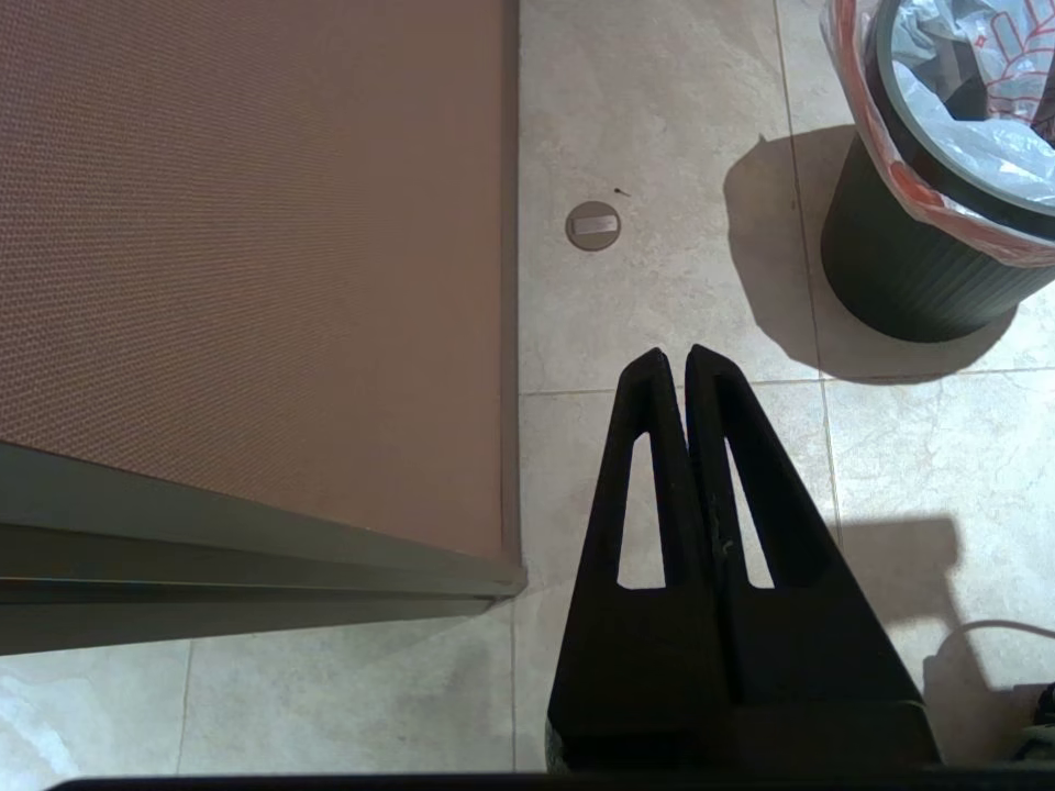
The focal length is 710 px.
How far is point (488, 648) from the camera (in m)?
0.655
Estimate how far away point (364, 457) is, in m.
0.343
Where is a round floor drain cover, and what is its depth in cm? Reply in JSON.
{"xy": [592, 223], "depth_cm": 76.2}
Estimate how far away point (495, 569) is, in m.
0.537
